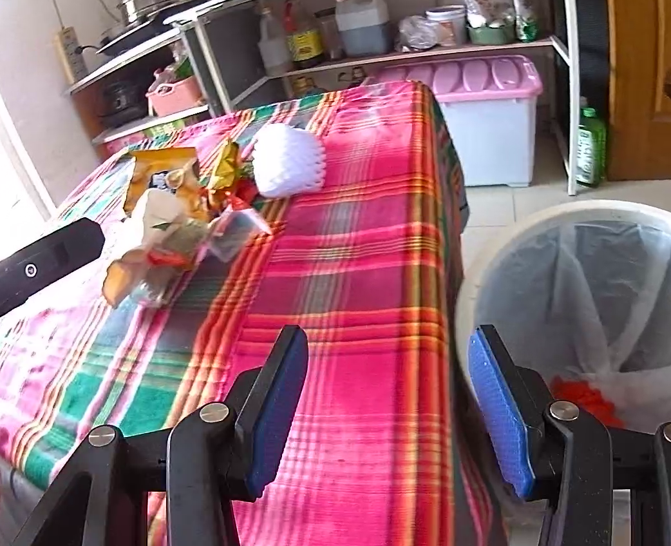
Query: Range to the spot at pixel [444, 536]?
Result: 128 mm
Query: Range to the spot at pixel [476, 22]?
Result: 947 mm
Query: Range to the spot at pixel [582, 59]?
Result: 837 mm
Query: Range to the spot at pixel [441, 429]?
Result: 163 mm
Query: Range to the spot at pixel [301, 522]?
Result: 143 mm
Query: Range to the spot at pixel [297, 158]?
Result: 309 mm
